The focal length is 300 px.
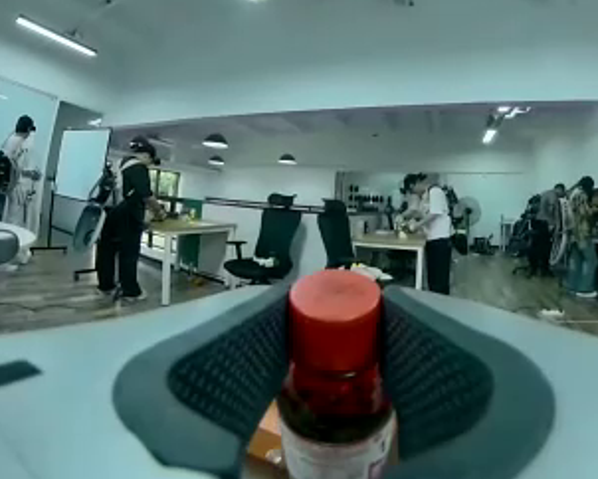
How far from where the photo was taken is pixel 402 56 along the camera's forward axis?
2568mm

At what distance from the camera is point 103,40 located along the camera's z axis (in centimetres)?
413.6

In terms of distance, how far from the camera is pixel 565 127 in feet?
12.149

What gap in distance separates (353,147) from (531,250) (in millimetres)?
3765

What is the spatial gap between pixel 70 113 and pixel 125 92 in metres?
1.101

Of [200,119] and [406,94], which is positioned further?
[200,119]

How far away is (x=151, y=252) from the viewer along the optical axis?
185.77 inches

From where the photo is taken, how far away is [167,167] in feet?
21.222

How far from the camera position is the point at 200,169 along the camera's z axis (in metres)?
6.783

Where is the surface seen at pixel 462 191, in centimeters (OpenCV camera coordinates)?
(287.4, -73.2, 478.5)

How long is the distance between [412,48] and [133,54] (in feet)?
16.648

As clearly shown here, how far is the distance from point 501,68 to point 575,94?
774 mm

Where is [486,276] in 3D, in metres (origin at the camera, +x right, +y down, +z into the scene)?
(3.019, 0.761, 4.518)

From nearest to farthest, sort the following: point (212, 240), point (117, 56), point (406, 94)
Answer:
point (406, 94)
point (212, 240)
point (117, 56)

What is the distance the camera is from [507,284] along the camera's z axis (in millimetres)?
3935

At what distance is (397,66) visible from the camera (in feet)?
8.574

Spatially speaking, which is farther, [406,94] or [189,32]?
[189,32]
